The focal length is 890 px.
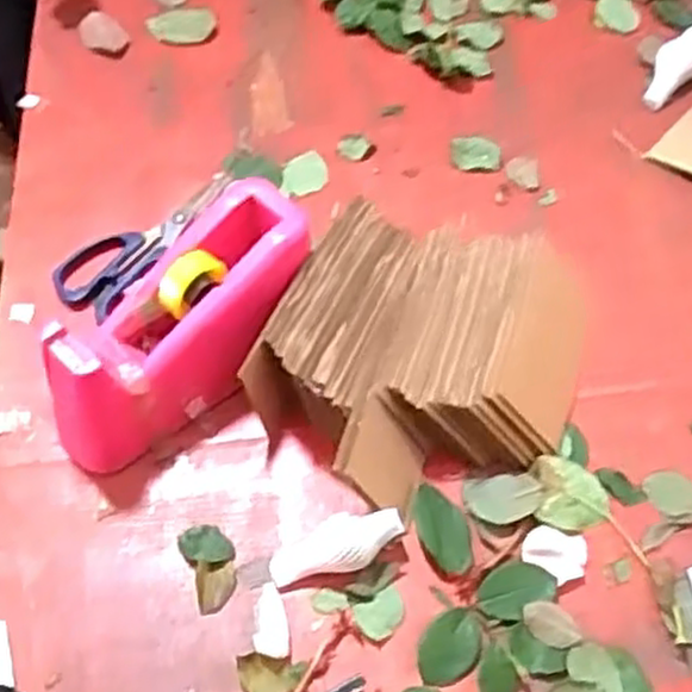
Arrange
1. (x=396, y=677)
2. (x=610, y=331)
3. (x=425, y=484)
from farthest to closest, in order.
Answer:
(x=610, y=331) > (x=425, y=484) > (x=396, y=677)

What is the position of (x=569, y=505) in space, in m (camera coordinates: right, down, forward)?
(0.144, 0.103, 0.576)

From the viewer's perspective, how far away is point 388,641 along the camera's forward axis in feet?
1.746

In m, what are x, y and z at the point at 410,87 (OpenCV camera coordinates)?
(0.056, -0.225, 0.787)

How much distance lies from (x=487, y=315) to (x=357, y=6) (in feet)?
1.287

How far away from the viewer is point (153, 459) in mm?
601

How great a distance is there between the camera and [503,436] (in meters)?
0.576

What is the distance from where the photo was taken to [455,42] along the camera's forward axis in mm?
823

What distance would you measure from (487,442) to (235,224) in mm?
219

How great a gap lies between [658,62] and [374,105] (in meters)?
0.250

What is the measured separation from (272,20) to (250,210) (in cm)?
33.0

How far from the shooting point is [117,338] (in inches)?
22.55

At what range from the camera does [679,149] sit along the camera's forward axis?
0.747 m

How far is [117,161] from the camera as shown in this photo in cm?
77.4

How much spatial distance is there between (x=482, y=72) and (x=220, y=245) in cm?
35.2

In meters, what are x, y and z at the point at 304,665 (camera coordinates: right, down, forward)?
(-0.025, 0.189, 0.522)

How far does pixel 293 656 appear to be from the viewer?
0.528m

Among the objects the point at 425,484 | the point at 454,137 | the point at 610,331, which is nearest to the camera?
the point at 425,484

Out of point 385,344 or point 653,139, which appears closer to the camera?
point 385,344

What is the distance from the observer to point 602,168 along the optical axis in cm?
74.4

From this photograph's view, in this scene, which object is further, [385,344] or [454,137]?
[454,137]

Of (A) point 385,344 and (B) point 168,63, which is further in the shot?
(B) point 168,63

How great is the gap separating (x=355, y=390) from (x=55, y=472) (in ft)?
0.694
